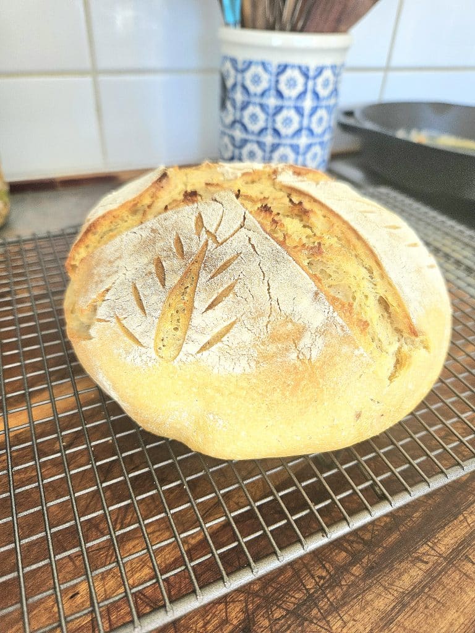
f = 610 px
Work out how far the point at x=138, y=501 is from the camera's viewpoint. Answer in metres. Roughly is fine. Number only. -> 0.36
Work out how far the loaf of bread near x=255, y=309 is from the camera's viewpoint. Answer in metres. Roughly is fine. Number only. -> 0.35
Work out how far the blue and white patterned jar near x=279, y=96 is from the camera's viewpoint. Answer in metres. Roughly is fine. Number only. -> 0.55
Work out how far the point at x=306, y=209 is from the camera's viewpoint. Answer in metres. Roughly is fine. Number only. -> 0.41
